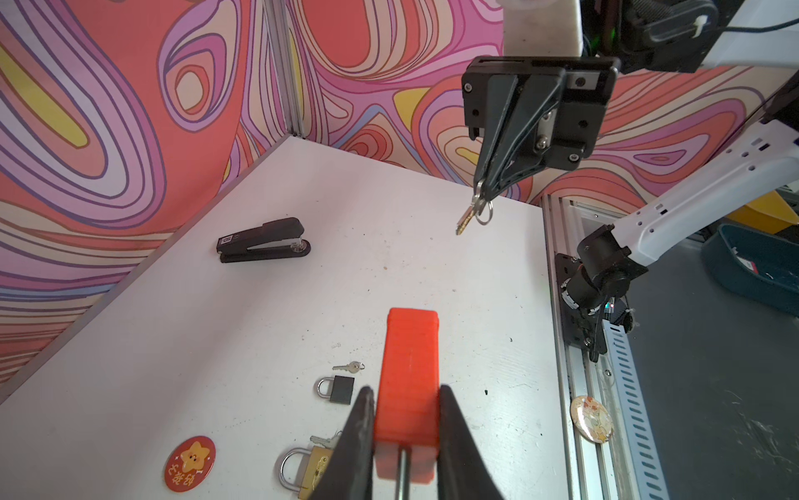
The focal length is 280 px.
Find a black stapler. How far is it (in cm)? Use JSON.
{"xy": [273, 240], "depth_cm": 49.8}
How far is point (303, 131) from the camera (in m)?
0.847
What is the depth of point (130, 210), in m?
0.470
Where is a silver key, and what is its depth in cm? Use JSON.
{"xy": [353, 367], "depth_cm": 41.9}
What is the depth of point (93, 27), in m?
0.373
